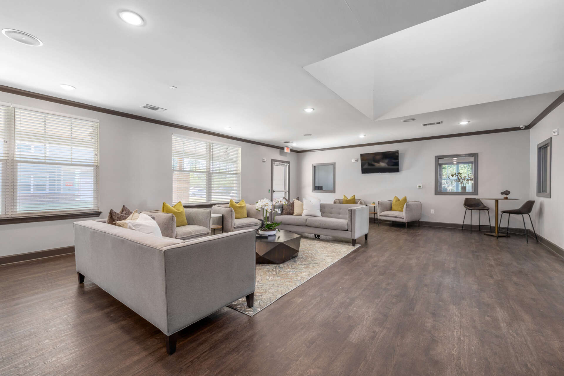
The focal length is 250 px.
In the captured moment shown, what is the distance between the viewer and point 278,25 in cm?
213

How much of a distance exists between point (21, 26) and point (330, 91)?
331 centimetres

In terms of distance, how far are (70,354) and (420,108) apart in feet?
18.2

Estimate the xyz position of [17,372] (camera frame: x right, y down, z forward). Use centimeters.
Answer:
(-158, 110, 149)

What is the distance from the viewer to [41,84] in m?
3.43

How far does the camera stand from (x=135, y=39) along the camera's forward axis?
235 centimetres

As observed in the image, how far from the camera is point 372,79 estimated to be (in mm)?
3891

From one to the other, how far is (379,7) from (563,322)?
2944mm

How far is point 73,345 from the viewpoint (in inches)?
68.3

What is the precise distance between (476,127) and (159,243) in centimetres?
720

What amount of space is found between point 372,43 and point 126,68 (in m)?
3.08

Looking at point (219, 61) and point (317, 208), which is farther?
point (317, 208)

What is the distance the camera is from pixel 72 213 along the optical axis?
4.07 meters

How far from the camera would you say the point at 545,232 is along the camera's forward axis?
15.5 feet

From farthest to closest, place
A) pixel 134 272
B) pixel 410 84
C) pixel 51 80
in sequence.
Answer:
1. pixel 410 84
2. pixel 51 80
3. pixel 134 272

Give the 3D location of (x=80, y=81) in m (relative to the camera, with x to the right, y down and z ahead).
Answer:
(-2.69, -1.42, 3.31)

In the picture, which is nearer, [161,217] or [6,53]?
[6,53]

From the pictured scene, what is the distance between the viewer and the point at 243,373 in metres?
1.47

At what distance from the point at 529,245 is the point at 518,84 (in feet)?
10.2

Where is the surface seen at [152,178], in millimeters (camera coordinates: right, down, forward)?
(-2668, -196, 5105)

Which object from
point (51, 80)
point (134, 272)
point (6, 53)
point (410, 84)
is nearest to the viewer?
point (134, 272)

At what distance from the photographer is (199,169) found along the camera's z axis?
6066mm

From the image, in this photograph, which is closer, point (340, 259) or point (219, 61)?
point (219, 61)
